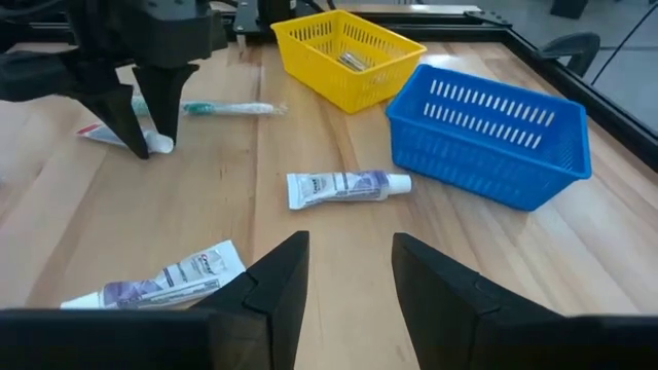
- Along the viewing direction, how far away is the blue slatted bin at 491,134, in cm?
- 34.1 centimeters
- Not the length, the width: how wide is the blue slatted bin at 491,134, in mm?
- 149 millimeters
